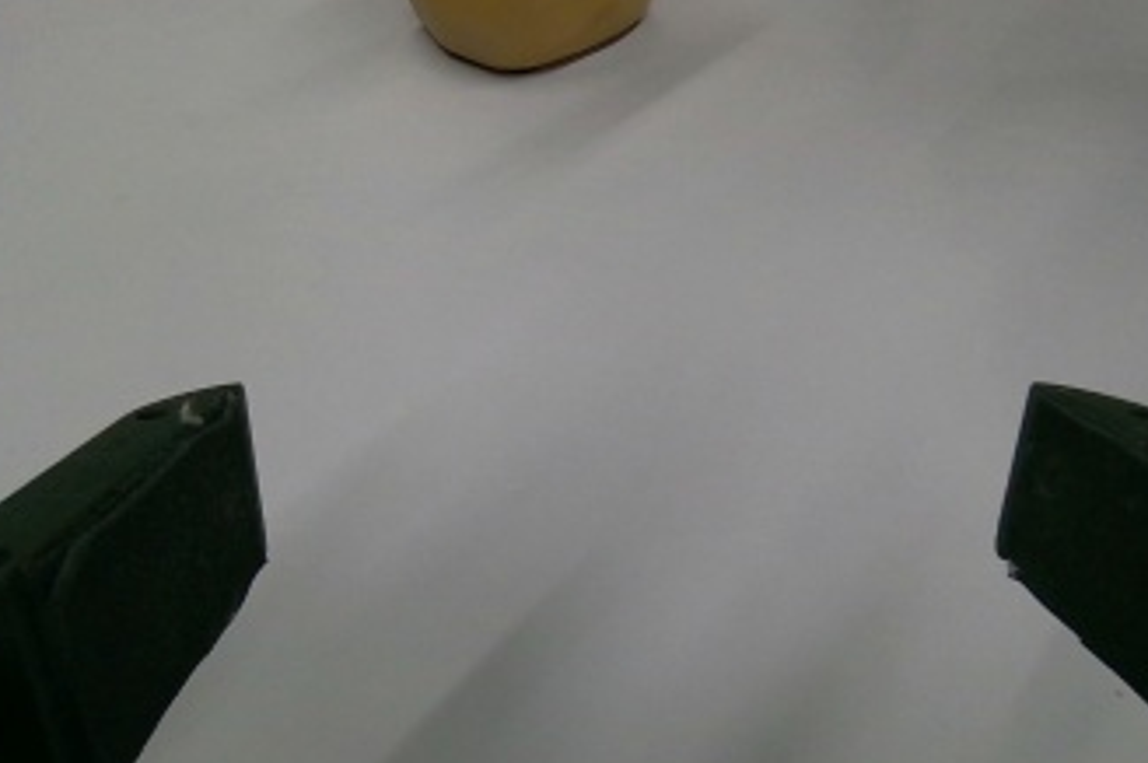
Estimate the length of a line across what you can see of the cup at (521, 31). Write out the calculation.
Actual size ≈ 6.3 cm
Endpoints: (428, 31), (624, 31)
Size in the image = 624 − 428 = 196 px
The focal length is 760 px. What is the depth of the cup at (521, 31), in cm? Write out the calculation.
Depth = focal length × actual size / size in the image = 760 × 6.3 / 196 = 24.4 cm
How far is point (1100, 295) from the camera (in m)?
0.185
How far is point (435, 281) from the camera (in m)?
0.186
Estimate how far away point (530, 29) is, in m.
0.228
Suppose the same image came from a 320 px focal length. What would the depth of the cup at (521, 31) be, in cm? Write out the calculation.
Depth = focal length × actual size / size in the image = 320 × 6.3 / 196 = 10.3 cm
